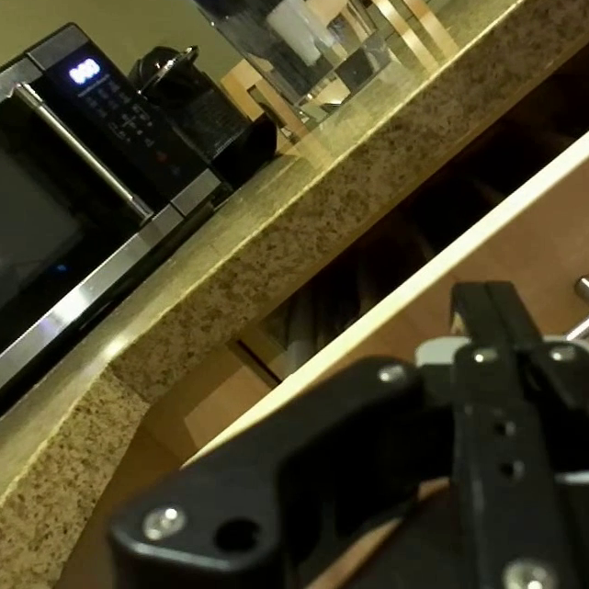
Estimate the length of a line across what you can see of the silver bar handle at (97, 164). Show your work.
Physical size ≈ 21.2 cm
Opposite edges: (16, 85), (151, 217)
Size in the image = √((151 − 16)² + (217 − 85)²) = 189 px
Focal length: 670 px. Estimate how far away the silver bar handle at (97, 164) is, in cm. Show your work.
Distance = focal length × physical size / size in the image = 670 × 21.2 / 189 = 75.2 cm
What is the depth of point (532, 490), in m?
0.084
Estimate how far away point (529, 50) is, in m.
0.380
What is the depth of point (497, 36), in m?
0.376
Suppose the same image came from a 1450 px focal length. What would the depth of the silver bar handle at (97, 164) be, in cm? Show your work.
Distance = focal length × physical size / size in the image = 1450 × 21.2 / 189 = 162.6 cm
